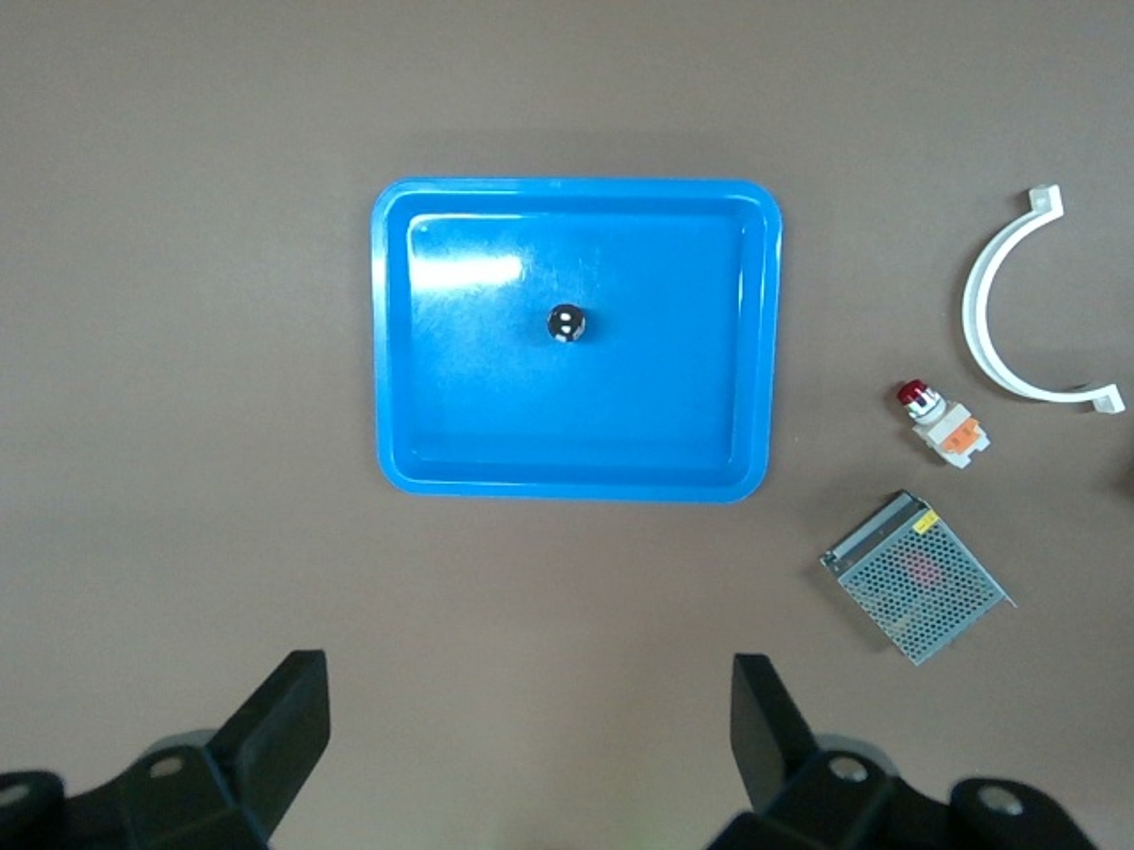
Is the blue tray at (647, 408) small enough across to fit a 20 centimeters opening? no
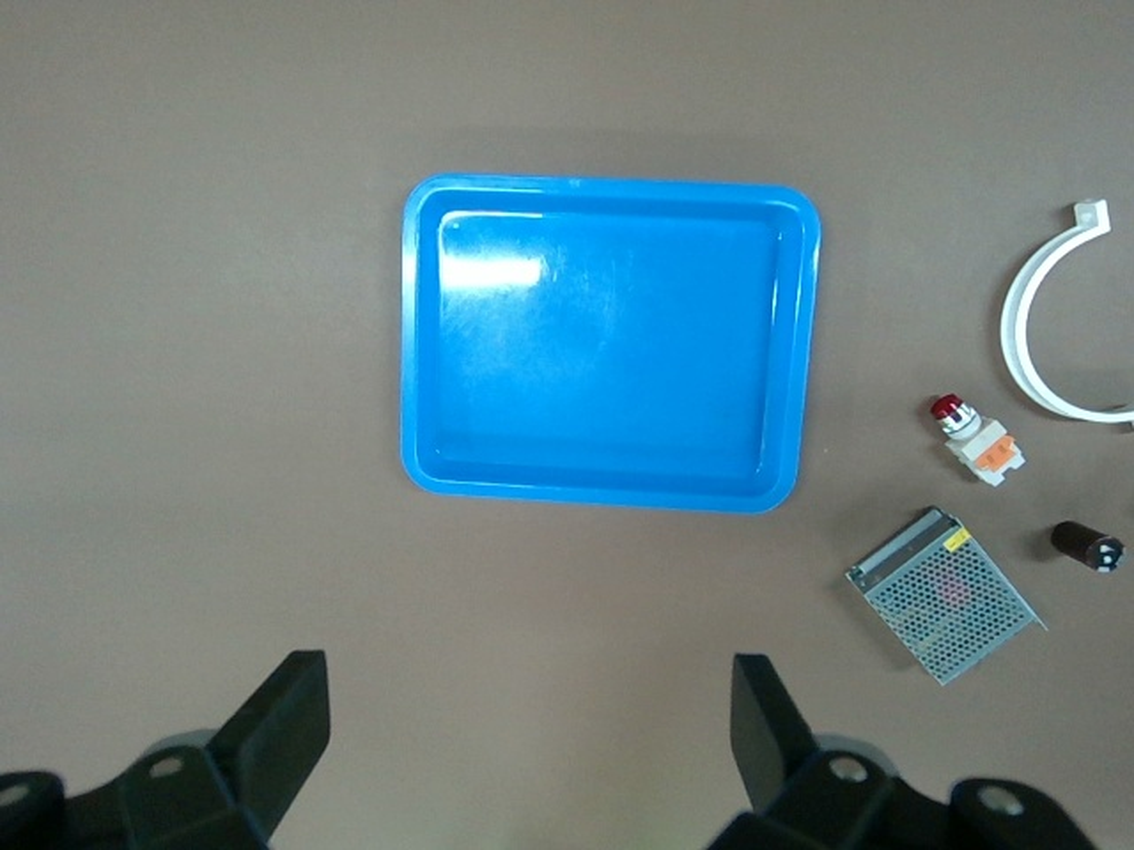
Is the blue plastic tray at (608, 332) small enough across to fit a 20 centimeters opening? no
